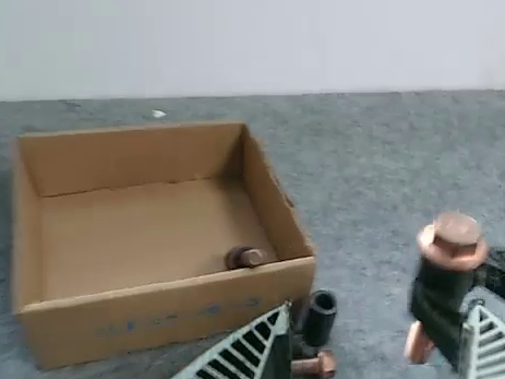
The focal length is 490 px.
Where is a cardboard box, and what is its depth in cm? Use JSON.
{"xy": [131, 214], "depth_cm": 35.2}
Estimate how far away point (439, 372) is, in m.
0.299
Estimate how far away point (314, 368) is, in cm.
27.5
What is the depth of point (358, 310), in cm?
32.4
